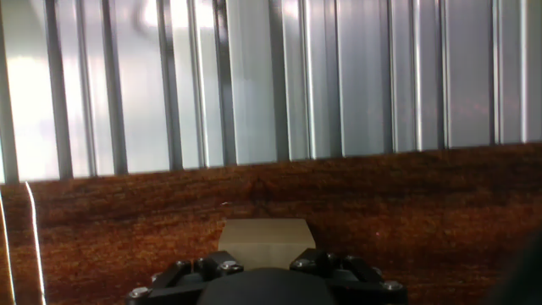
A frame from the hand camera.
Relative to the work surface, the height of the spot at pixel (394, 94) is 0 mm.
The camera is 285 mm above the work surface.
